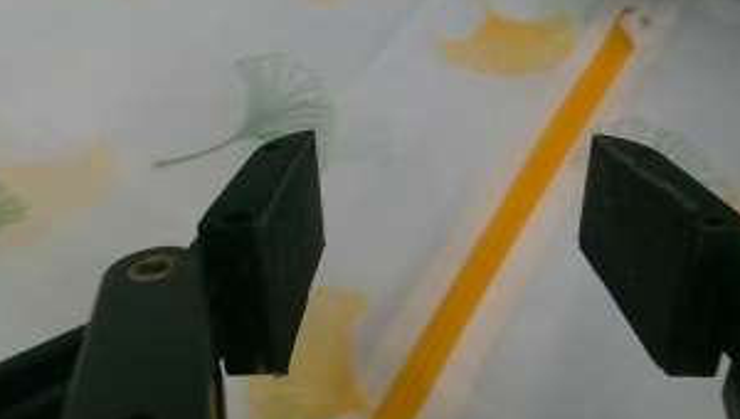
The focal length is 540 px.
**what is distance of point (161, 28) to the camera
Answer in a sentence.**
Measured from the camera, point (161, 28) is 20.5 cm away.

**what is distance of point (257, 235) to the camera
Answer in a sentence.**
Measured from the camera, point (257, 235) is 7.8 cm away.

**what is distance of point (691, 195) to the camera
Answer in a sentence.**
Measured from the camera, point (691, 195) is 7.6 cm away.

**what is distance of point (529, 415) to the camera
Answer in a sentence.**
Measured from the camera, point (529, 415) is 15.2 cm away.

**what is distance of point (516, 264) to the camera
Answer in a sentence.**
Measured from the camera, point (516, 264) is 16.8 cm away.

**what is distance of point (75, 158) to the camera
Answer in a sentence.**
Measured from the camera, point (75, 158) is 18.4 cm away.

